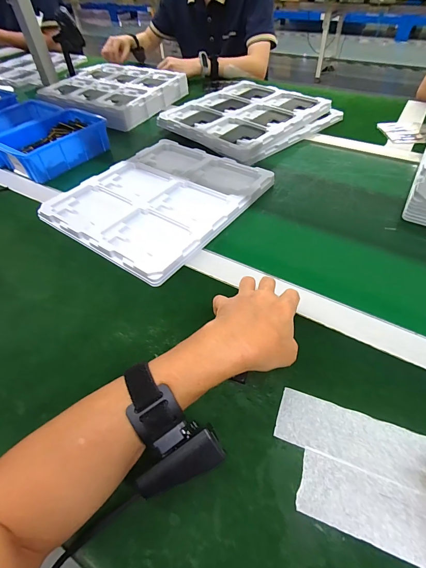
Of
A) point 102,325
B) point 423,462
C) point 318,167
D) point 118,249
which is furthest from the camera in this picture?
point 318,167

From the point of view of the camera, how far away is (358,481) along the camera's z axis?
0.265 meters

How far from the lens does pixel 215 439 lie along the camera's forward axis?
25.4 cm

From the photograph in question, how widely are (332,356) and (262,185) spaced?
0.325m

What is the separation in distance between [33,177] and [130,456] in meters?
0.565

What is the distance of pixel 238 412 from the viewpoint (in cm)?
30.6

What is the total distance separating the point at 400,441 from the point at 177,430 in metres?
0.204

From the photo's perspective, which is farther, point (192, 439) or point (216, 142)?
point (216, 142)

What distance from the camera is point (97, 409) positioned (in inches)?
9.26

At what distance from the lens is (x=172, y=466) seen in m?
0.242

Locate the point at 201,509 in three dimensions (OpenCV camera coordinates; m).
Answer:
(-0.009, 0.185, 0.255)

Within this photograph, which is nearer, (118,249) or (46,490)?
(46,490)

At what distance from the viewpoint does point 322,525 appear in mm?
245

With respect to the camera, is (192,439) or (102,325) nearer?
(192,439)

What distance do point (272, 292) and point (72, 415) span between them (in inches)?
8.22

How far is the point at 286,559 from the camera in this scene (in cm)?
23.4

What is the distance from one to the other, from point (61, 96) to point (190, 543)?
3.067 feet

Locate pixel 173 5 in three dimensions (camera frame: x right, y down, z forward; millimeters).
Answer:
(-132, -927, 1037)

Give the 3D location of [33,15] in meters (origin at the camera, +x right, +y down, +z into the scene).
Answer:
(-0.486, -0.729, 0.845)

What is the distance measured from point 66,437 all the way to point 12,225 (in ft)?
1.402

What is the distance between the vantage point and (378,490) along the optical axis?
0.853 ft

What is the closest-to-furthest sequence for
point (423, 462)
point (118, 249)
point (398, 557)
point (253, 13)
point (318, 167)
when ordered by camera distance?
point (398, 557), point (423, 462), point (118, 249), point (318, 167), point (253, 13)

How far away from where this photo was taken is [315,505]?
25.4 cm
